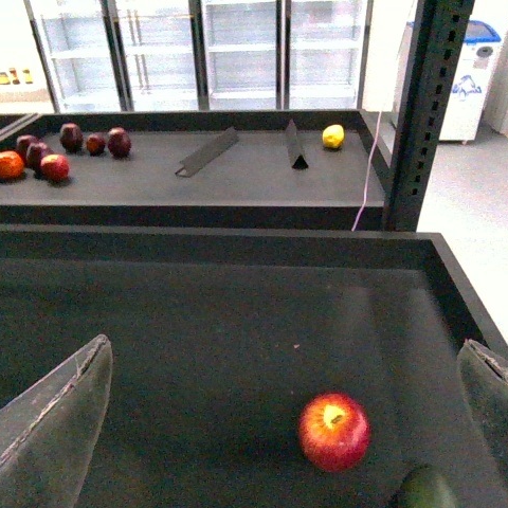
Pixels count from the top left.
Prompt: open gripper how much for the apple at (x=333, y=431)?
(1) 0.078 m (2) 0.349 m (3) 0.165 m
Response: (1) 0.078 m

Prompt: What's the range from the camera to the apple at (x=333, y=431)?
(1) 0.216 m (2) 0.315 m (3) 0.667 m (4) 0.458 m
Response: (4) 0.458 m

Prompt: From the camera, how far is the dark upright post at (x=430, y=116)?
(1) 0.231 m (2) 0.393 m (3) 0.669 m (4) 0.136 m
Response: (3) 0.669 m

